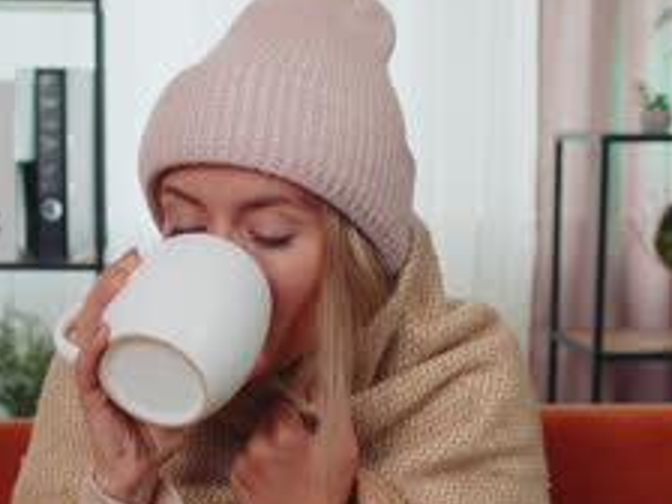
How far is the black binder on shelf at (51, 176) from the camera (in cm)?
294.9
